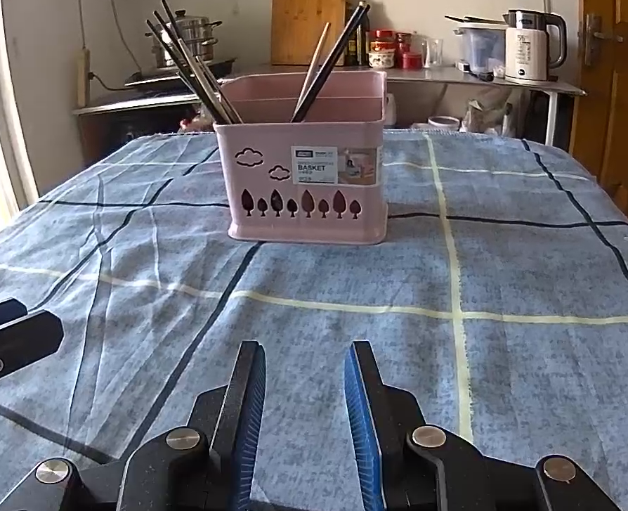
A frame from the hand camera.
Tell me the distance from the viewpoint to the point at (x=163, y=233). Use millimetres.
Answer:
419mm
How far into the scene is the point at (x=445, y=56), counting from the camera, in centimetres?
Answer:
155.2cm
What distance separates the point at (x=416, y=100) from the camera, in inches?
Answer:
65.2in
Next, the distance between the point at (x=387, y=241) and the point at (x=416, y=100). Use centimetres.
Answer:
145.4cm
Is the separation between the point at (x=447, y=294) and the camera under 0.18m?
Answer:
no
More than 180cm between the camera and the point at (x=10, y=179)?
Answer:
no
